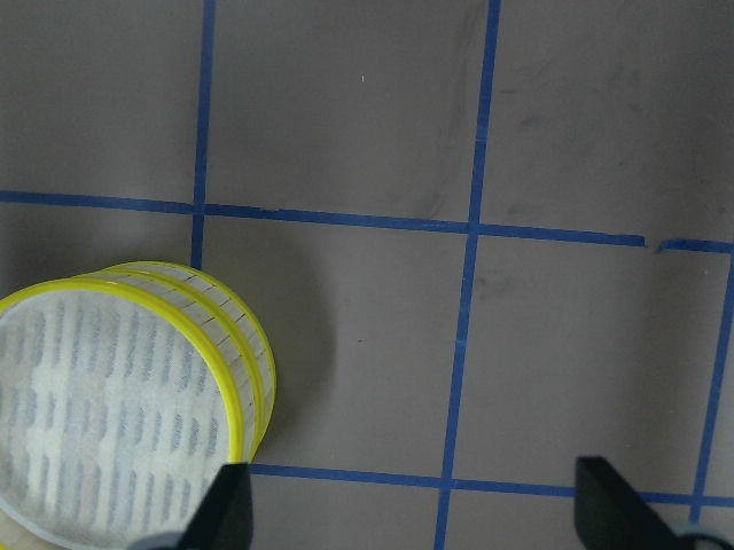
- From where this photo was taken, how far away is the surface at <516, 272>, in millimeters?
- 475 mm
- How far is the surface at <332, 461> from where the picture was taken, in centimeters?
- 49.6 cm
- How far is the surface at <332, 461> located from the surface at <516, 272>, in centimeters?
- 24.4 cm
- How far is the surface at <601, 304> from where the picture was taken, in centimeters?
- 47.8 cm
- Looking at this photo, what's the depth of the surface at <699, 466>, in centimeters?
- 49.5 cm
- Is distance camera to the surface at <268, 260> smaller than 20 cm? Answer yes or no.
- No
